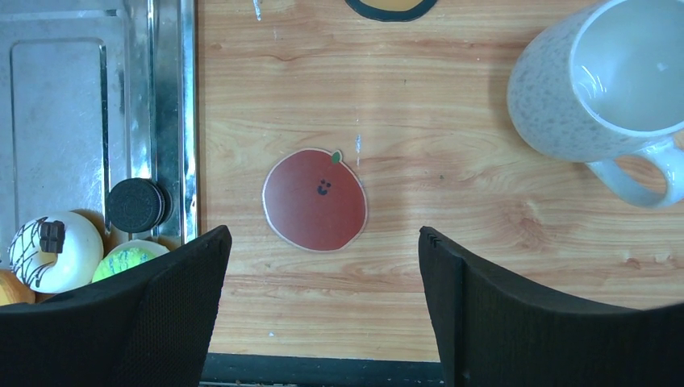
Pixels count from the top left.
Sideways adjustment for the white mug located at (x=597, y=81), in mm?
196 to the right
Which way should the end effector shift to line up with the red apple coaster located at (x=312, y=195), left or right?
left
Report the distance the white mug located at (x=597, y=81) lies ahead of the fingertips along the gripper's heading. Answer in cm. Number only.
14
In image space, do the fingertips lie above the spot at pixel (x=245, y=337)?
yes
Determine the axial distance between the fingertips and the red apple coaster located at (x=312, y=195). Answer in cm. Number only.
10
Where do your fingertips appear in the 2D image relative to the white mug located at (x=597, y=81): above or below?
below
